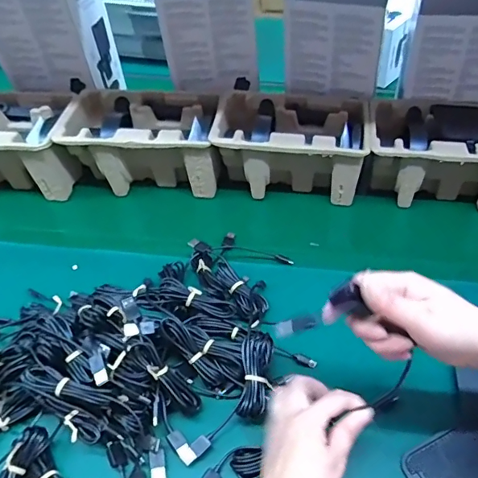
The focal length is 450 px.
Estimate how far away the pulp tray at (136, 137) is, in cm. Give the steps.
Endpoints: (53, 140), (211, 142)
Actual size: about 24.7 cm
Apparent size = sqrt((211 - 53)^2 + (142 - 140)^2) = 158 px
Depth = focal length * actual size / apparent size = 450 * 24.7 / 158 = 70.3 cm
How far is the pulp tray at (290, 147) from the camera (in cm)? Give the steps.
Endpoints: (209, 139), (369, 139)
Actual size: about 25.0 cm
Apparent size = 369 - 209 = 160 px
Depth = focal length * actual size / apparent size = 450 * 25.0 / 160 = 70.3 cm
